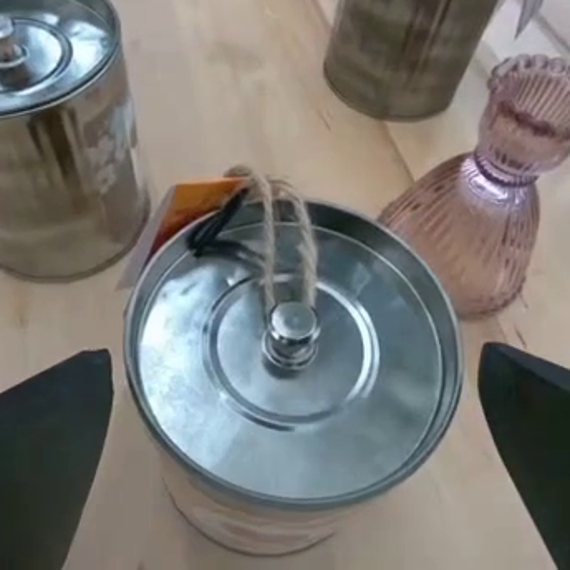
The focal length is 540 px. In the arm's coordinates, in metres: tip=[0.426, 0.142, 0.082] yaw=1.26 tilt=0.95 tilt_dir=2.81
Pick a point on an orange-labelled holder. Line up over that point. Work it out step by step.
Orange-labelled holder: at (289, 390)
Spot straight below the gripper: (297, 385)
Offset right in the image ≈ -0.002 m
Offset up in the image ≈ -0.001 m
Image right, in the arm's axes = (cos(yaw), sin(yaw)) = (cos(1.26), sin(1.26)) = (0.306, 0.952)
Image up, in the arm's axes = (-sin(yaw), cos(yaw)) = (-0.952, 0.306)
Move = offset right · image right + offset up · image up = -0.002 · (0.306, 0.952) + (-0.001) · (-0.952, 0.306) = (0.000, -0.002) m
Goal = tip + move = (0.426, 0.142) + (0.000, -0.002) = (0.426, 0.140) m
Length of the move = √(0.000² + (-0.002)²) = 0.002 m
Lined up to begin with (within 0.02 m)? 0.002 < 0.02, so yes
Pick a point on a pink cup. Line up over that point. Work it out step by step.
Pink cup: at (504, 189)
Spot straight below the gripper: (297, 385)
Offset right in the image ≈ 0.084 m
Offset up in the image ≈ 0.090 m
Image right, in the arm's axes = (cos(yaw), sin(yaw)) = (cos(1.26), sin(1.26)) = (0.306, 0.952)
Image up, in the arm's axes = (-sin(yaw), cos(yaw)) = (-0.952, 0.306)
Move = offset right · image right + offset up · image up = 0.084 · (0.306, 0.952) + 0.090 · (-0.952, 0.306) = (-0.060, 0.108) m
Goal = tip + move = (0.426, 0.142) + (-0.060, 0.108) = (0.366, 0.250) m
Length of the move = √((-0.060)² + 0.108²) = 0.124 m
Lined up to begin with (within 0.02 m)? 0.124 ≥ 0.02, so no
